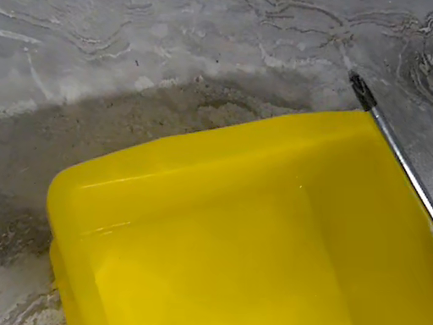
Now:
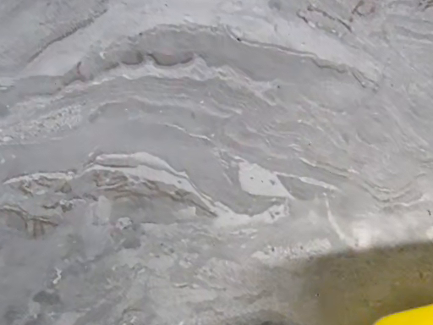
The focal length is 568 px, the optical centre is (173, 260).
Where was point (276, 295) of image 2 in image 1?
out of view
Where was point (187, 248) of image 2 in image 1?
out of view
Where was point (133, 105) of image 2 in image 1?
out of view
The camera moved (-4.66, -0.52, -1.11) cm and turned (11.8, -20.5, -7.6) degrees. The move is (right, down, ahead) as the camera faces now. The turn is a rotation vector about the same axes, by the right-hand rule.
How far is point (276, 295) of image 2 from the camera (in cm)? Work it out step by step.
Match in image 1: out of view, so can't triangulate
Estimated depth ≈ 32.1 cm
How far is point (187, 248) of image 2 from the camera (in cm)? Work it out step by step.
Match in image 1: out of view, so can't triangulate
Estimated depth ≈ 33.0 cm
